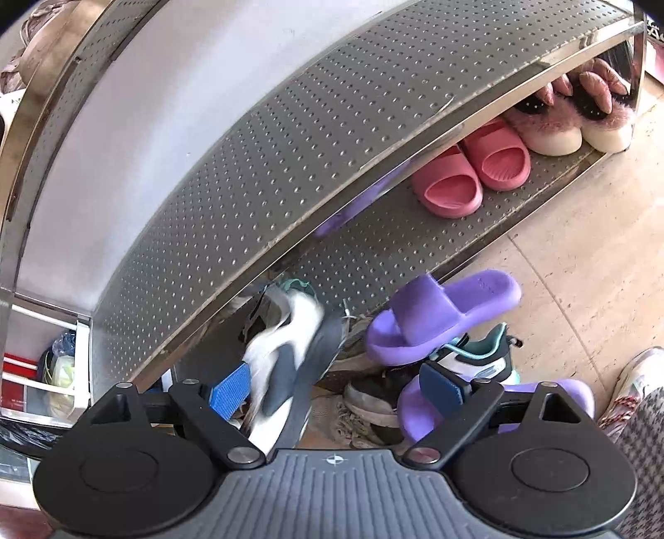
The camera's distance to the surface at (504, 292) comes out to 357 mm.
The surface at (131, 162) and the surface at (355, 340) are 476 mm apart.
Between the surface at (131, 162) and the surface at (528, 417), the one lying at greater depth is the surface at (131, 162).
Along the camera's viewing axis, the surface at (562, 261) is 379 mm out.
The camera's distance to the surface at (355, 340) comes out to 426 mm.
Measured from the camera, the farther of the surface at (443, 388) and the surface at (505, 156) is the surface at (505, 156).
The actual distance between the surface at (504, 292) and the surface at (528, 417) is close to 340 mm.
